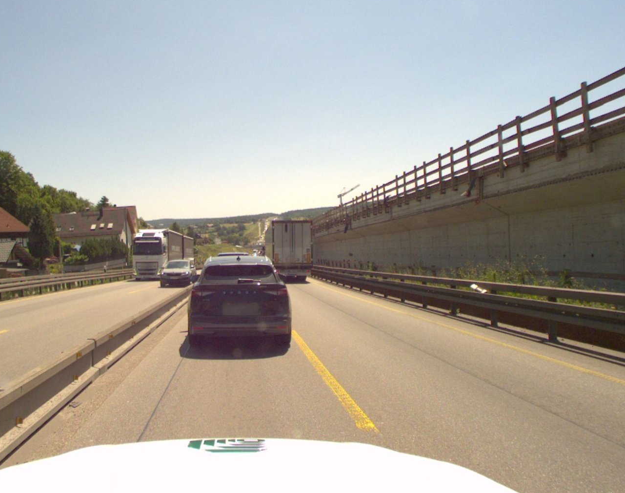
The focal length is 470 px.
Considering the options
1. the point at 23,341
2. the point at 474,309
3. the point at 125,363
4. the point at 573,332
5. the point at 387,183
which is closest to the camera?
the point at 125,363

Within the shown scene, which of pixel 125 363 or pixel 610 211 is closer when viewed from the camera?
pixel 125 363

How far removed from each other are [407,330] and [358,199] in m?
25.5

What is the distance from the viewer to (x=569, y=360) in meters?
7.64

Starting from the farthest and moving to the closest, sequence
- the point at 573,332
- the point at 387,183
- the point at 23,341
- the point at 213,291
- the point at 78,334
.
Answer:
1. the point at 387,183
2. the point at 573,332
3. the point at 78,334
4. the point at 23,341
5. the point at 213,291

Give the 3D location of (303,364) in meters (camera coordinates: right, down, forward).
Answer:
(-0.20, 1.71, 6.99)

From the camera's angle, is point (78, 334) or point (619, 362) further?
point (78, 334)

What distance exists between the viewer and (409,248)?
95.1 ft

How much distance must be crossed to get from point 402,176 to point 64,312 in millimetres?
18464

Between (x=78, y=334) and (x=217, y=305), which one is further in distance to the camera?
(x=78, y=334)

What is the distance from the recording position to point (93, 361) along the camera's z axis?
19.5 feet

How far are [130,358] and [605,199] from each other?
13.2m

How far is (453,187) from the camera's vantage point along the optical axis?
20343 millimetres

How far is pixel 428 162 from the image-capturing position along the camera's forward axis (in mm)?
22651

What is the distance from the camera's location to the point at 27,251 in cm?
5277

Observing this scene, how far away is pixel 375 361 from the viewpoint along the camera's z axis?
7.11 m

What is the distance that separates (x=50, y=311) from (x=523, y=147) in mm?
15251

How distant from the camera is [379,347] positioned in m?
8.35

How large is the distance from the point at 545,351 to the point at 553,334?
2.73 metres

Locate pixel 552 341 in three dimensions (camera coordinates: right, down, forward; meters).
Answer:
(4.05, 1.66, 9.28)

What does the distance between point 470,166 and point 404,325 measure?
31.9 ft

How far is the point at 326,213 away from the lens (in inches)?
1885

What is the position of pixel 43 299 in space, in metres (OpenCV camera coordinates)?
(-11.19, 2.18, 17.78)
